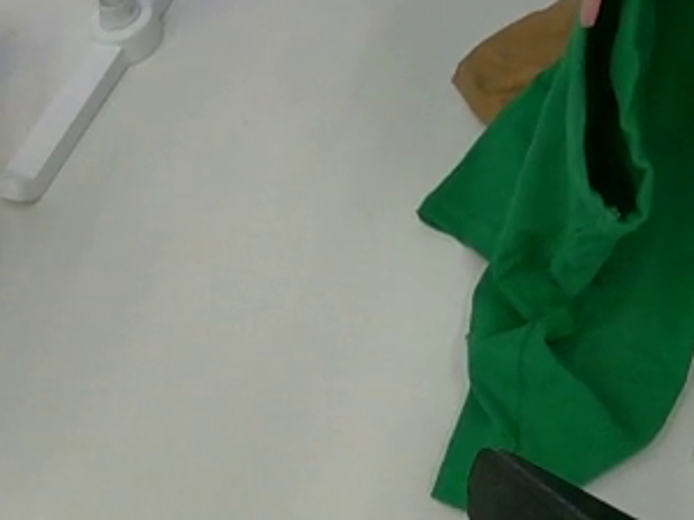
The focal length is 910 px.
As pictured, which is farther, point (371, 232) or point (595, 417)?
point (371, 232)

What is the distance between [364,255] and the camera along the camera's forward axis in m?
0.610

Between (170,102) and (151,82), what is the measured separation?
0.100 feet

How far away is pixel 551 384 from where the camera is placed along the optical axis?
504 mm

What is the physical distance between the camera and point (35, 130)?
69.3 centimetres

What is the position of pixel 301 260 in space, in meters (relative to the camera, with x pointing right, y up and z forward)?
(-0.031, -0.001, 0.615)

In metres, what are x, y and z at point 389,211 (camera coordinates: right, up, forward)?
(0.027, 0.032, 0.628)

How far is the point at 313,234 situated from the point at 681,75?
0.240 m

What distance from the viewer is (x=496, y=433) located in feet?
1.660

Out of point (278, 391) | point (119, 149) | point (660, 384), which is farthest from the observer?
point (119, 149)

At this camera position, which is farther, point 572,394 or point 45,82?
point 45,82

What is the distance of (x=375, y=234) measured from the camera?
0.619m

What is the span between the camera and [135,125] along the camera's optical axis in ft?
2.320

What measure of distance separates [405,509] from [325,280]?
0.541ft

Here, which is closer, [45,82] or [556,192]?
[556,192]

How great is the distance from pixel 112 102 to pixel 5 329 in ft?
0.697

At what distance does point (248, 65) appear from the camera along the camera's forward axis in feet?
2.377

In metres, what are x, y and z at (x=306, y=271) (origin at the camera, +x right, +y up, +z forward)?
(-0.028, -0.008, 0.609)

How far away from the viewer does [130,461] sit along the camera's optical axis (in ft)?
1.794

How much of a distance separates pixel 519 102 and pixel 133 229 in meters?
0.279

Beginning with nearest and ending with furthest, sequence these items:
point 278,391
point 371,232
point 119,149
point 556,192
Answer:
point 556,192, point 278,391, point 371,232, point 119,149

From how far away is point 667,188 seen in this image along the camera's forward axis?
0.521 meters

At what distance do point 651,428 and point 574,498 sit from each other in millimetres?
418
